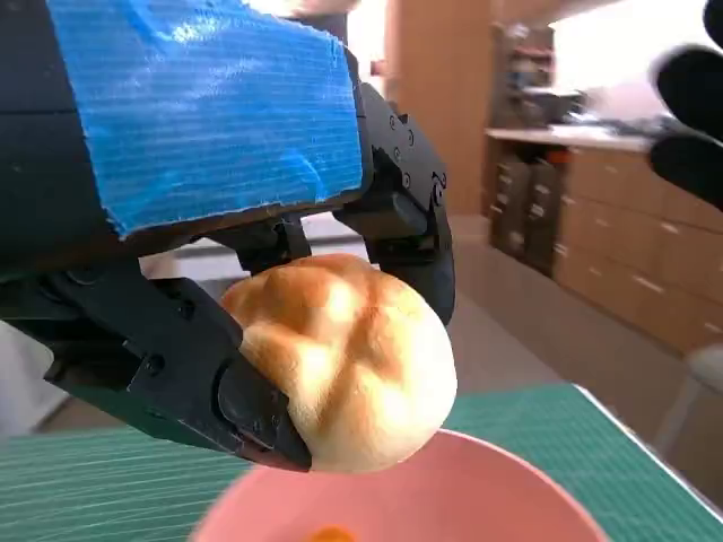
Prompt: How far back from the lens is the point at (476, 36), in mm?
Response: Approximately 3248 millimeters.

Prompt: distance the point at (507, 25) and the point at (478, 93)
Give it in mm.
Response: Approximately 487 millimeters.

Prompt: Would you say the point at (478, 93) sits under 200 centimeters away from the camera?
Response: No.

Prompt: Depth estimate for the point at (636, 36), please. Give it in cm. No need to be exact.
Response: Approximately 240 centimeters.

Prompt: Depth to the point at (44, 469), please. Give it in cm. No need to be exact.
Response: Approximately 37 centimeters.

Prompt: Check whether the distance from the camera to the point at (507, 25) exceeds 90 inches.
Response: Yes.

